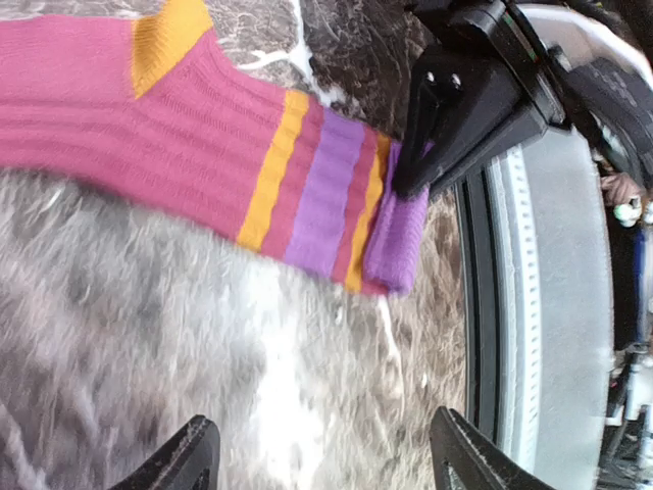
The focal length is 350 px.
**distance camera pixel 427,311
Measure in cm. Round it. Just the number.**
19

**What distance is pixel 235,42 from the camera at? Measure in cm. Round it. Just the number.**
14

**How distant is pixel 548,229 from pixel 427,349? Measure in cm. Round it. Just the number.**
22

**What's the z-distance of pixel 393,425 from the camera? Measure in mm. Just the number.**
164

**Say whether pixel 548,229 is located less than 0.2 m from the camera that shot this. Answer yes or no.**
No.

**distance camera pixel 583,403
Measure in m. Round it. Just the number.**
0.35

